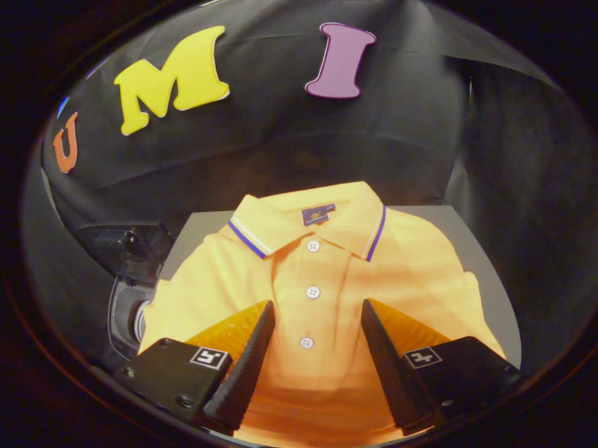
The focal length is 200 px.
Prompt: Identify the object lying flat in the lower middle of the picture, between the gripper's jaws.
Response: It is a yellow-orange polo shirt with a buttoned placket.

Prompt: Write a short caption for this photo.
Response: Gripper reaching over a yellow polo shirt

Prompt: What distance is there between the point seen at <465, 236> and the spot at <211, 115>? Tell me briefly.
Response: Just about 58.5 cm.

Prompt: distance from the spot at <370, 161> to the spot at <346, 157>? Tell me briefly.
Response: 7.3 cm or so.

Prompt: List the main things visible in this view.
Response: Polo shirt, grey board, colored letters, black cloth, gripper fingers

